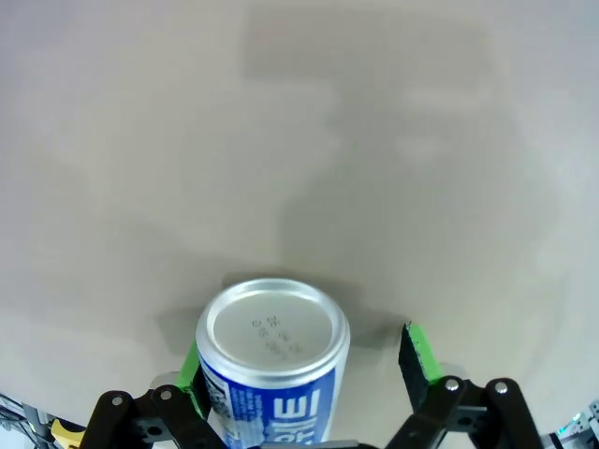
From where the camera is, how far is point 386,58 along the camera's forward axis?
88mm

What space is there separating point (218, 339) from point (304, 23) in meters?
0.09

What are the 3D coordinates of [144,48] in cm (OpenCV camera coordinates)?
(-4.8, -5.6, 8.5)

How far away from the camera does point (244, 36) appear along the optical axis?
8.5 centimetres

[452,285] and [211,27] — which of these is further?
[452,285]

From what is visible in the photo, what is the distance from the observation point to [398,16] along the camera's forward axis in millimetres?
82

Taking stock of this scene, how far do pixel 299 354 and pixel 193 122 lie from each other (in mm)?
75

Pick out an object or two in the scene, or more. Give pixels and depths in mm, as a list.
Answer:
- bare grey-brown desk [300, 139]: 100 mm
- blue can [272, 374]: 85 mm

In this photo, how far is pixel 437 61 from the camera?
0.09 meters

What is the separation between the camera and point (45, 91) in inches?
3.46

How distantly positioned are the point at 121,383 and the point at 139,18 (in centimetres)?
17.4

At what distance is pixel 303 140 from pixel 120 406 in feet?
0.33

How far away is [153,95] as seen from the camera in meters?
0.09

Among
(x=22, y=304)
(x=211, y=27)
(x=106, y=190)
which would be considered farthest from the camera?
(x=22, y=304)

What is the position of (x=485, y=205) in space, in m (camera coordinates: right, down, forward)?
(0.064, -0.009, 0.109)

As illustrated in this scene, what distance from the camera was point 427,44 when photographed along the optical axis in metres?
0.09

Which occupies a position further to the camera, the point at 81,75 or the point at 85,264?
the point at 85,264

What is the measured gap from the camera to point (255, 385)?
8.6 centimetres
